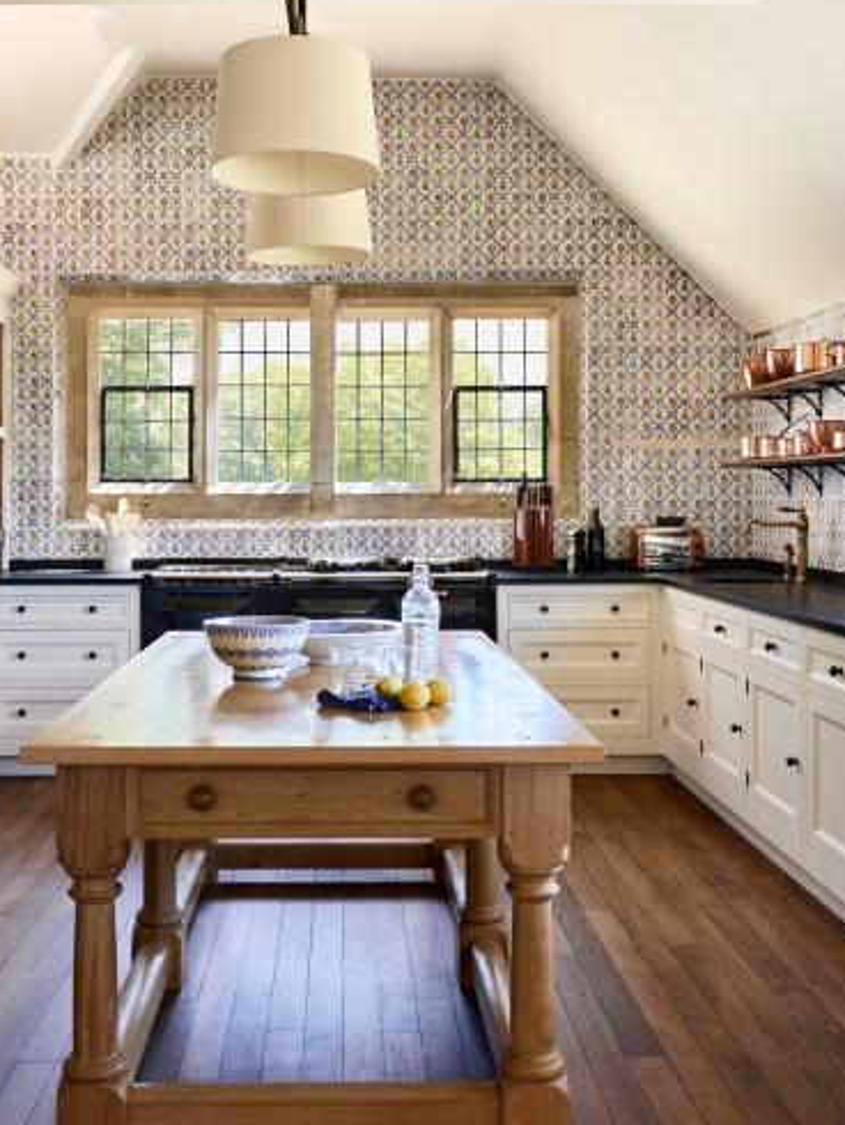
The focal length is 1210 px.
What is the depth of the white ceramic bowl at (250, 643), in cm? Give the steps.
Opposite edges: (202, 627), (309, 627)
Actual size: about 25.7 cm
Size in the image = 309 - 202 = 107 px
Depth = focal length * actual size / size in the image = 1210 * 25.7 / 107 = 290.6 cm
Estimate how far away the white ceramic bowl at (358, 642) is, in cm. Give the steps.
Opposite edges: (304, 643), (402, 639)
Actual size: about 25.7 cm
Size in the image = sqrt((402 - 304)^2 + (643 - 639)^2) = 98 px
Depth = focal length * actual size / size in the image = 1210 * 25.7 / 98 = 317.3 cm
